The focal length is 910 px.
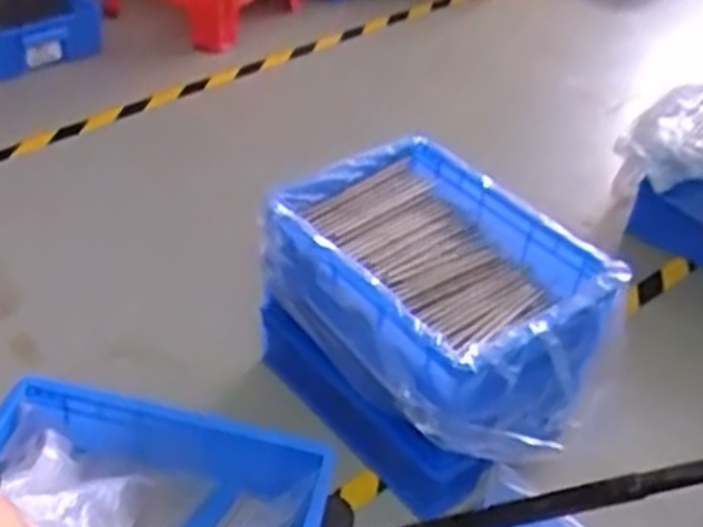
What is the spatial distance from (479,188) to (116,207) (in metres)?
0.74

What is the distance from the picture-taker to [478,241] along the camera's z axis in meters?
1.25

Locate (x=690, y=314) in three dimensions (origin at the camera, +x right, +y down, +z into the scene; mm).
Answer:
(570, 87, 1553)

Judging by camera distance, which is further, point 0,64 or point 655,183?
point 0,64

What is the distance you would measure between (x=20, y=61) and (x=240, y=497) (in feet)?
3.84

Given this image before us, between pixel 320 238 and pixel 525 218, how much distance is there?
0.941ft

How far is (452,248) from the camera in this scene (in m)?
1.24

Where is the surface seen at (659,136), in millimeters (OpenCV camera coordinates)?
(500, -206, 1520)

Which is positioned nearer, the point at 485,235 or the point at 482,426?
the point at 482,426

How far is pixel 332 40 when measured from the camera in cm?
198.2

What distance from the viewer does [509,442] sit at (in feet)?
3.47

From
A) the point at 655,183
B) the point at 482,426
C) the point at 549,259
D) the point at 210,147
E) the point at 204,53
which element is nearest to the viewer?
the point at 482,426

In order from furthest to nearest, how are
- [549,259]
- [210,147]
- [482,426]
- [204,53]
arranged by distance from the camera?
1. [204,53]
2. [210,147]
3. [549,259]
4. [482,426]

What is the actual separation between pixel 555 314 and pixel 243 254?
28.11 inches

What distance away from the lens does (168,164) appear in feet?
5.70

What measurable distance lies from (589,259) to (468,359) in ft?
0.86

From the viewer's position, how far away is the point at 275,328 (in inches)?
52.87

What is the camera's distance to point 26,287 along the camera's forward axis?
5.147 ft

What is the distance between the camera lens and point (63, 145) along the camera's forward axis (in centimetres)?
171.1

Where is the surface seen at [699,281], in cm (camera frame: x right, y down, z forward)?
(58.6, 3.2, 156.1)

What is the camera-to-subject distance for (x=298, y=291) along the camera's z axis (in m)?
1.20

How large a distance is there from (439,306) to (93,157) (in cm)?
83.0
